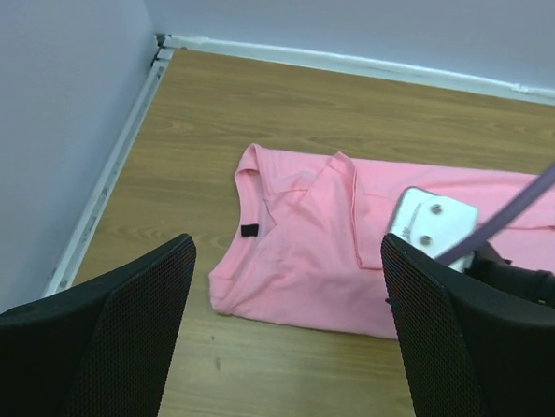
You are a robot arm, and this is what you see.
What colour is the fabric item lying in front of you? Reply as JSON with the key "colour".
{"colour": "pink"}

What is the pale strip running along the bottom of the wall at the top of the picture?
It is a baseboard, or skirting board.

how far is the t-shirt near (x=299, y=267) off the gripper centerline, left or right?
0.4 cm right

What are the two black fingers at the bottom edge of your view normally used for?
Gripping and holding objects

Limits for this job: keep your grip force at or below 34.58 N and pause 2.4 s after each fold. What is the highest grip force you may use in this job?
The highest grip force I may use is 34.58 N.

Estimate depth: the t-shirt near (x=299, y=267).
about 41.4 cm

